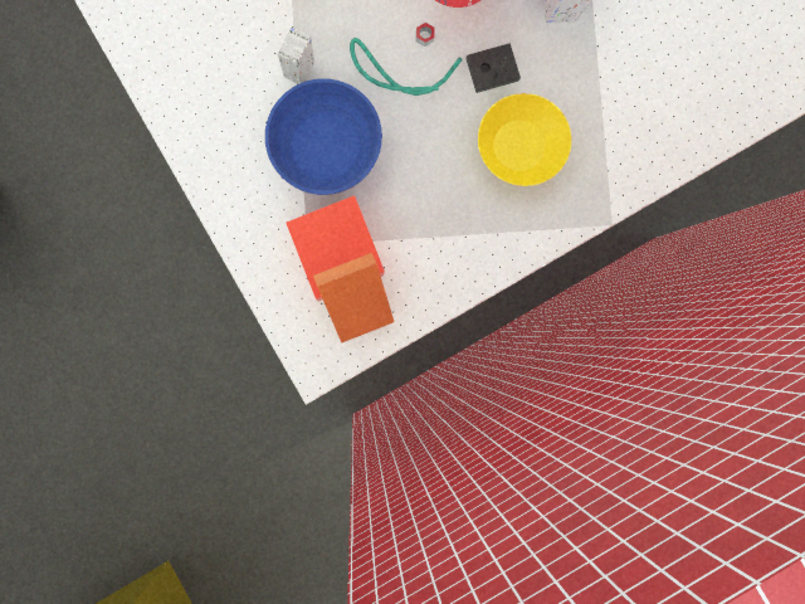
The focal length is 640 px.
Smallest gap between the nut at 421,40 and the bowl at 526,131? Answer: 13 cm
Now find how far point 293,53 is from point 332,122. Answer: 11 cm
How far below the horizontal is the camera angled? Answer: 85 deg
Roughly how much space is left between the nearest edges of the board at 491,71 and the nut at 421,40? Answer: 5 cm
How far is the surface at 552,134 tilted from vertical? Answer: 46 deg
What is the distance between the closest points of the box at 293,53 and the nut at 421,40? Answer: 15 cm
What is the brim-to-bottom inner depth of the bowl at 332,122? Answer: 4 cm
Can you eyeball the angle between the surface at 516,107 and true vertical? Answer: 44 deg
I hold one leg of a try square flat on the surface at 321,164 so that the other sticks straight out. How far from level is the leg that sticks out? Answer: 90 deg
